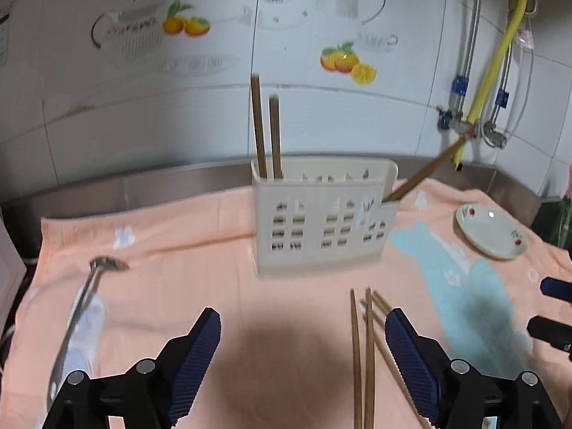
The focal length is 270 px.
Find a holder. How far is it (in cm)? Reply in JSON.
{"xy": [322, 218], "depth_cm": 30.9}
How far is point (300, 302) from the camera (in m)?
0.326
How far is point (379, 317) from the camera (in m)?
0.315
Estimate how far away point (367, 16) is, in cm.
29.1
